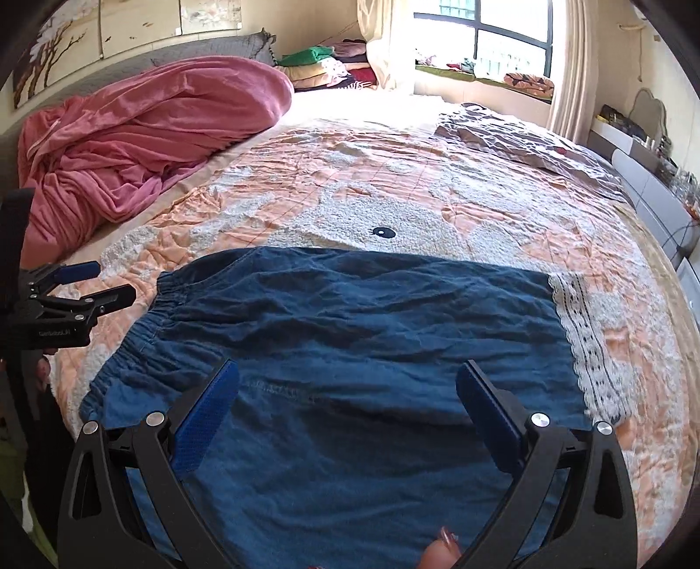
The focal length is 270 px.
From where the picture was taken, point (479, 421) is about 3.3 in away.
The depth of point (517, 342) is 8.5 in.
The camera sees point (354, 279) at a depth of 10.6 in.
Of point (121, 233) and point (257, 495), nearest the camera position is point (257, 495).
From the lens, point (261, 342) is about 8.6 in away.
Looking through the camera, point (293, 423) is about 6.6 in away.
A straight line from point (293, 423) to point (257, 495) would be 2.4 in long.
